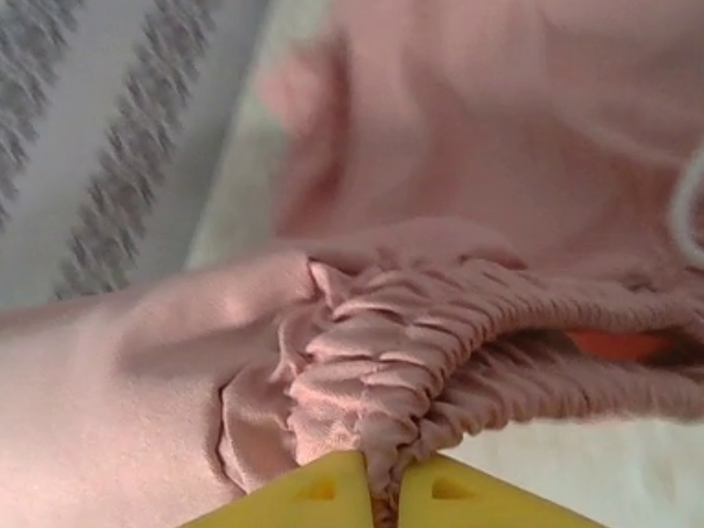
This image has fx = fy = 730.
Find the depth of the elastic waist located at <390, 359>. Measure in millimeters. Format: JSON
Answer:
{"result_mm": 101}
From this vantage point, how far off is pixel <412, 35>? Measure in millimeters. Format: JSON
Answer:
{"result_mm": 430}
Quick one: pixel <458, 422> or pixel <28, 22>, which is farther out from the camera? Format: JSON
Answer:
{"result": "pixel <28, 22>"}
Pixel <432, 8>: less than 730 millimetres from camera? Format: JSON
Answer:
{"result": true}
